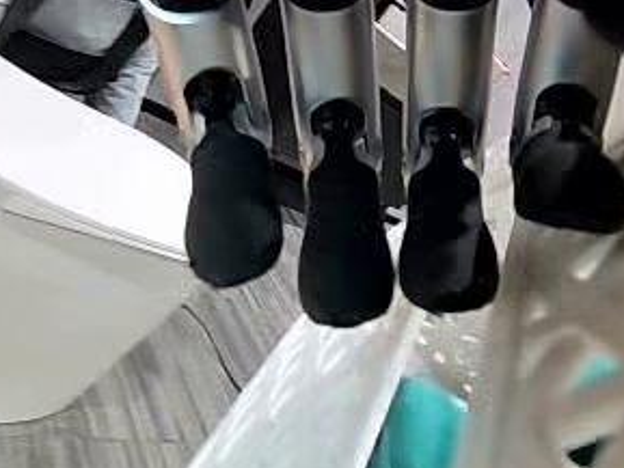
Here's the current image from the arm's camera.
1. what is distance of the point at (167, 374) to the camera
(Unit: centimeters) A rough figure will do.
123 centimeters.
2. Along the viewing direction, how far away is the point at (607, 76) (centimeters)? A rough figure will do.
9 centimeters.
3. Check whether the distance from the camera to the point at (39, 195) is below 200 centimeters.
Yes.
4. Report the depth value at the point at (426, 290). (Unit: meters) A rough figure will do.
0.10 meters.
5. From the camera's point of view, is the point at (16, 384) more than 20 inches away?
Yes.
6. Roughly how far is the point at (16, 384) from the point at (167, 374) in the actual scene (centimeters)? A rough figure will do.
26 centimeters.
